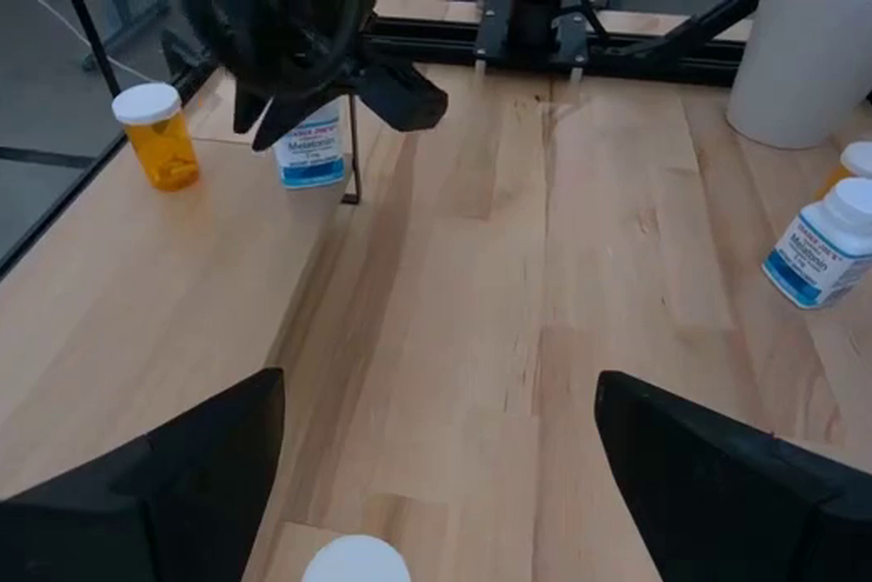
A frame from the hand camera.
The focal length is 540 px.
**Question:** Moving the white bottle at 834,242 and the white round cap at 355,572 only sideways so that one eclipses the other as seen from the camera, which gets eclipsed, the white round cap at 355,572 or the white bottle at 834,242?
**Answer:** The white bottle

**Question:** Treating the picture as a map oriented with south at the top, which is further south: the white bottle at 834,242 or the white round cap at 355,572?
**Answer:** The white bottle

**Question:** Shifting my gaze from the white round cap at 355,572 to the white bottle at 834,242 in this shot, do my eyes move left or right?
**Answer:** Right

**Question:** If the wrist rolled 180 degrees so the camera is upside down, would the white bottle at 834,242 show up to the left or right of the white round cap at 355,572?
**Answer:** Left

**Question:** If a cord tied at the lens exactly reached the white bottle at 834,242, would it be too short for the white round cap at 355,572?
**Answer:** No

